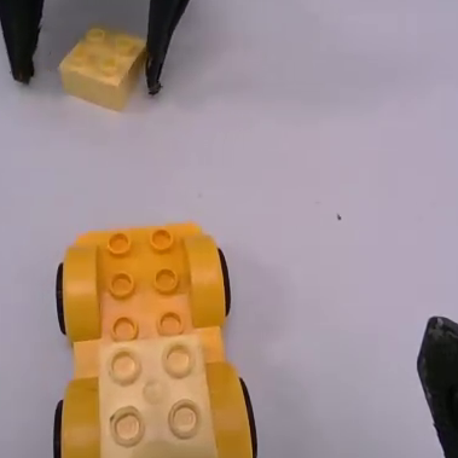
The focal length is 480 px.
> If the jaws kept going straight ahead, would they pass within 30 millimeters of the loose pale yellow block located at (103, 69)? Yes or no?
no
